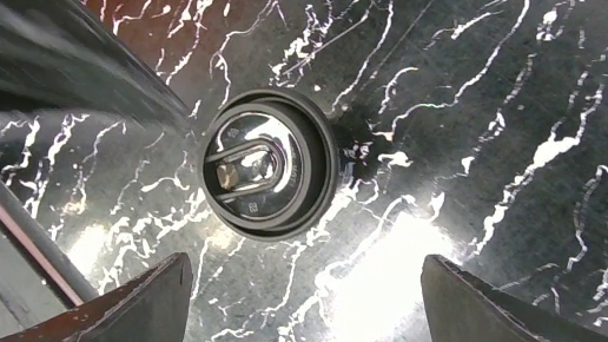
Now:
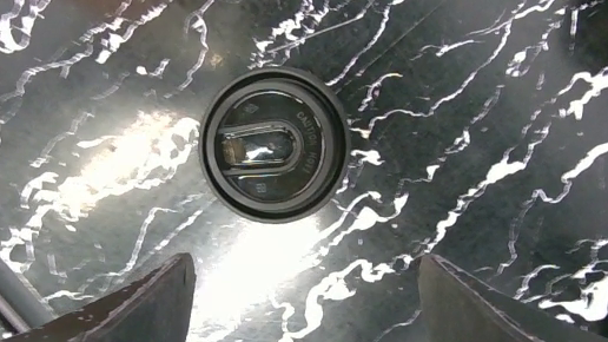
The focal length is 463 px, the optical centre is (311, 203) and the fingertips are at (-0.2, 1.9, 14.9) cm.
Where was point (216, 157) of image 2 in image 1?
[207, 185]
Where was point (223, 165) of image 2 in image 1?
[217, 191]
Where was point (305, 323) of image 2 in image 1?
[358, 340]
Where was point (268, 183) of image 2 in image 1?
[258, 201]
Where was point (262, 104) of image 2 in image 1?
[241, 127]
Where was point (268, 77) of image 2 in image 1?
[248, 100]
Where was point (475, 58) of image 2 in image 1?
[496, 31]
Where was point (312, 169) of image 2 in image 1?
[295, 182]
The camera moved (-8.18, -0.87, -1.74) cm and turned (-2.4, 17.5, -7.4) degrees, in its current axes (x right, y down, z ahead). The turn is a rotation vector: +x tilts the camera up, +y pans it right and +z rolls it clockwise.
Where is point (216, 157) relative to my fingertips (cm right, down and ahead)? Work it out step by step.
In image 1: (207, 185)
Lens distortion: small
Corrected for the turn = (207, 185) rotated by (2.4, -17.5, 7.4) degrees = (47, 137)
Shift in x = 47 − 216 = -169 px
Pixels from centre = 47 − 311 = -264 px
Depth = (focal length × move right − pixels from centre × move ahead) ÷ shift = (463 × (-8.18) − (-264) × (-1.74)) ÷ (-169) = (-3787.34 − 459.36) ÷ (-169) = -4246.7 ÷ (-169) = 25.1 cm
Right of the camera = (x − centre x) × depth ÷ focal length = (216 − 311) × 25.1 ÷ 463 = -5.2 cm
Down from the camera = (y − centre y) × depth ÷ focal length = (157 − 203) × 25.1 ÷ 463 = -2.5 cm
Offset = (right, down, depth) − fingertips = (-5.2, -2.5, 25.1) − (-0.2, 1.9, 14.9) = (-5.0, -4.4, 10.2) cm
Would the fingertips close on that exact spot? no
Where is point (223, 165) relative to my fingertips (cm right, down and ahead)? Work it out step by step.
In image 1: (217, 191)
Lens distortion: small
Corrected for the turn = (217, 191) rotated by (2.4, -17.5, 7.4) degrees = (59, 145)
Shift in x = 59 − 223 = -164 px
Pixels from centre = 59 − 311 = -252 px
Depth = (focal length × move right − pixels from centre × move ahead) ÷ shift = (463 × (-8.18) − (-252) × (-1.74)) ÷ (-164) = (-3787.34 − 438.48) ÷ (-164) = -4225.82 ÷ (-164) = 25.8 cm
Right of the camera = (x − centre x) × depth ÷ focal length = (223 − 311) × 25.8 ÷ 463 = -4.9 cm
Down from the camera = (y − centre y) × depth ÷ focal length = (165 − 203) × 25.8 ÷ 463 = -2.1 cm
Offset = (right, down, depth) − fingertips = (-4.9, -2.1, 25.8) − (-0.2, 1.9, 14.9) = (-4.7, -4.0, 10.9) cm
Would the fingertips close on that exact spot? no
